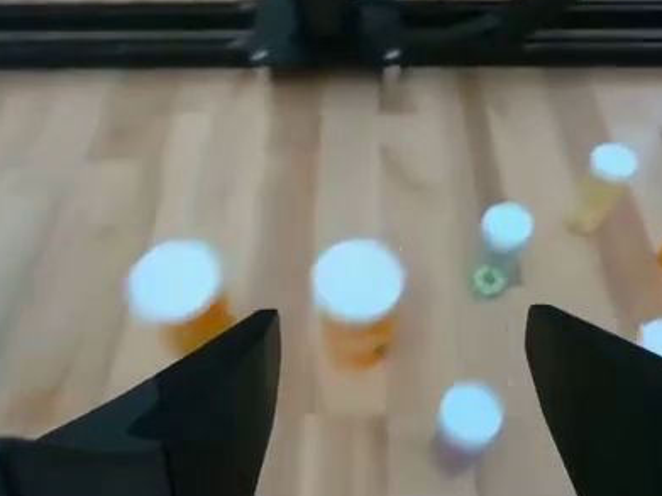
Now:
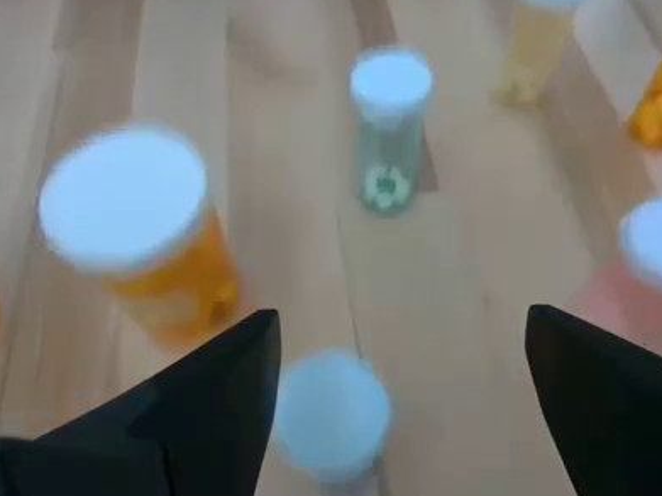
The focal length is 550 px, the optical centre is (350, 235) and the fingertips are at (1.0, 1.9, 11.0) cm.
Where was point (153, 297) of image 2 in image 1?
[358, 339]
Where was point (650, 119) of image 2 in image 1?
out of view
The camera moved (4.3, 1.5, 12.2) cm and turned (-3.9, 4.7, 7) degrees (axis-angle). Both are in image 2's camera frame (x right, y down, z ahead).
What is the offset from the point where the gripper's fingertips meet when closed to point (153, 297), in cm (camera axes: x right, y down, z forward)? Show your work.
In image 1: (358, 339)
Lens distortion: small
With the camera's turn undone = (358, 339) rotated by (3.9, -4.7, -7) degrees = (323, 302)
Parallax in x = 323 − 153 = 170 px
Pixels from centre = 323 − 350 = -27 px
Depth = (focal length × move right − pixels from centre × move ahead) ÷ parallax = (550 × 4.3 − (-27) × 12.2) ÷ 170 = (2365 − (-329.4)) ÷ 170 = 2694.4 ÷ 170 = 15.8 cm
Right of the camera = (x − centre x) × depth ÷ focal length = (153 − 350) × 15.8 ÷ 550 = -5.7 cm
Down from the camera = (y − centre y) × depth ÷ focal length = (297 − 235) × 15.8 ÷ 550 = 1.8 cm
From the fingertips = (right, down, depth) − fingertips = (-5.7, 1.8, 15.8) − (1.0, 1.9, 11.0) = (-6.7, -0.1, 4.8) cm
Between the fingers? no
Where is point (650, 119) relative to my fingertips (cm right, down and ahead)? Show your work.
In image 1: out of view, so can't triangulate
Estimated depth ≈ 23.3 cm
Right of the camera ≈ 12.9 cm
Down from the camera ≈ -5.0 cm
From the fingertips = (right, down, depth) − fingertips = (12.9, -5.0, 23.3) − (1.0, 1.9, 11.0) = (11.9, -6.9, 12.3) cm
Between the fingers? no
